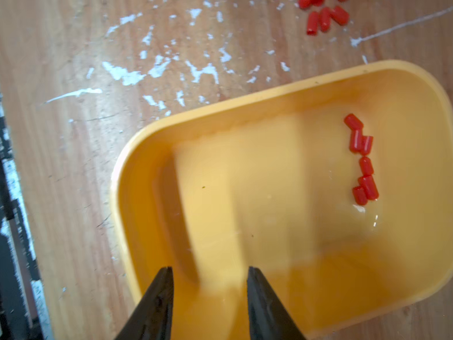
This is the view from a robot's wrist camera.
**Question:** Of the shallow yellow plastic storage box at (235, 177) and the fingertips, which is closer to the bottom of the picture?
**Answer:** the fingertips

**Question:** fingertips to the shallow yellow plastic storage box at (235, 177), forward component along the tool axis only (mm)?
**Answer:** 110 millimetres

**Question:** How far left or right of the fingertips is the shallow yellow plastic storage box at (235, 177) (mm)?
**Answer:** 18 millimetres to the right

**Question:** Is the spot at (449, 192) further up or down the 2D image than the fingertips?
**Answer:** up

